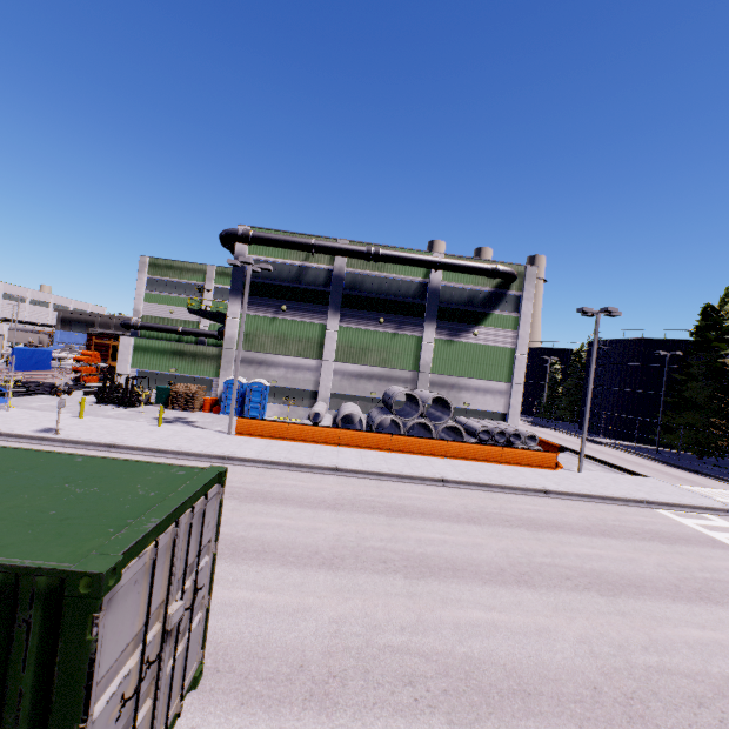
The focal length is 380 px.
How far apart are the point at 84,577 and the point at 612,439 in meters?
53.7

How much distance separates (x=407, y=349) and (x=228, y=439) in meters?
16.4

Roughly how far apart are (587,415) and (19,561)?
25.8 meters

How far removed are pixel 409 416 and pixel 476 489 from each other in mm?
8787

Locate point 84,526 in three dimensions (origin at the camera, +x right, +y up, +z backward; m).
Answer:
(-1.98, -1.14, -2.65)

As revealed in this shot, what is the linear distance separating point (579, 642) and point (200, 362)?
96.1 ft

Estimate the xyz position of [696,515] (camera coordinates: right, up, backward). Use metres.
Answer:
(15.53, -7.05, -17.58)

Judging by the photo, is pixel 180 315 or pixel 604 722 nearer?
pixel 604 722

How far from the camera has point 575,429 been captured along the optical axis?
2026 inches

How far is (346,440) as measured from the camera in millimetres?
21738

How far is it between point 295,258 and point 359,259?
527 cm

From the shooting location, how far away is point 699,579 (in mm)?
11029

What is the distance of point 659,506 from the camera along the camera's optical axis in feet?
59.5

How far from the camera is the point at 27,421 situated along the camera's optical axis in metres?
18.8

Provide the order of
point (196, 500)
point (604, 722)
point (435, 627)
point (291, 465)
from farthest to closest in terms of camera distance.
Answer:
1. point (291, 465)
2. point (435, 627)
3. point (604, 722)
4. point (196, 500)

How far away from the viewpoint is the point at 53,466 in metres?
3.75

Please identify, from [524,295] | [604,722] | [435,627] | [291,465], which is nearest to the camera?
[604,722]

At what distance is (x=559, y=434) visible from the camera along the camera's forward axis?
145 ft

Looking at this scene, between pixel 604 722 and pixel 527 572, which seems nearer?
pixel 604 722

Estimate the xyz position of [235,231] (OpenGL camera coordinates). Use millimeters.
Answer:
(-9847, 10231, -28846)

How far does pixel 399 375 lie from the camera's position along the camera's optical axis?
3127cm

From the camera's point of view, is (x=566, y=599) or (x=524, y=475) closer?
(x=566, y=599)

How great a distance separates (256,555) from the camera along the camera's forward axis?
30.7ft
